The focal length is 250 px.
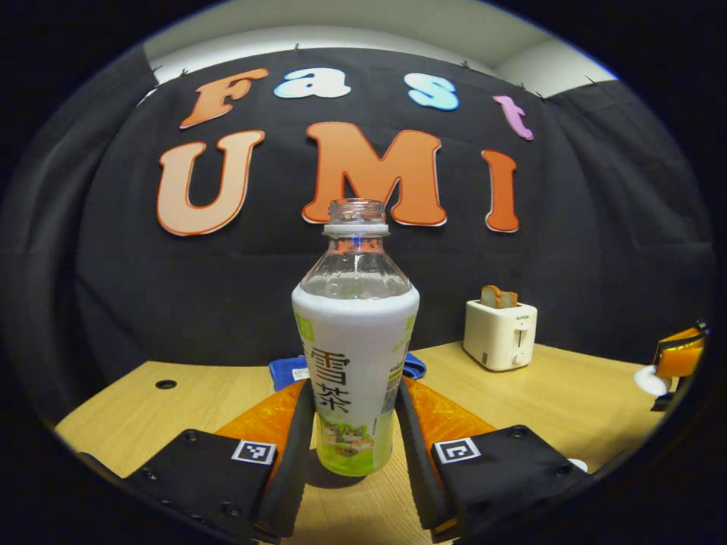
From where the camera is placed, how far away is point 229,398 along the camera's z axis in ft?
1.128

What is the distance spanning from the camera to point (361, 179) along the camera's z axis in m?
0.512

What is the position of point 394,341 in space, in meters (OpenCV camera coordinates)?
(0.013, 0.031, 0.092)

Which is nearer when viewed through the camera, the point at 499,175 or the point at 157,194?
the point at 157,194

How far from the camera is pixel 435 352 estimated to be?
605mm

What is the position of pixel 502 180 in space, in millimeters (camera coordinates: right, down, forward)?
(432, -322, 609)

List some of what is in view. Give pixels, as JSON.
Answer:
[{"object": "clear water bottle", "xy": [354, 354]}, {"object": "lid", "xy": [648, 381]}]

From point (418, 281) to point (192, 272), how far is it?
0.536 metres

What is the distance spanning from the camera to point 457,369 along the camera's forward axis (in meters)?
0.494

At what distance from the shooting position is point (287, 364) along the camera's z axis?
0.447 meters

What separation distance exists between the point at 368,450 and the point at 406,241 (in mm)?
499

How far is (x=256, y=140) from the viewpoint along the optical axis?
471 mm

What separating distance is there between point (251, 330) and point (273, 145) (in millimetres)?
494

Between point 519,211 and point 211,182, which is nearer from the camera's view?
point 211,182

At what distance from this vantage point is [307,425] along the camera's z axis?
0.094 m

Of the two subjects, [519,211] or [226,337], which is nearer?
[226,337]

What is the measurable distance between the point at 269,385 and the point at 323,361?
0.427m

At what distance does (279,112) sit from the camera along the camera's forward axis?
0.484 metres
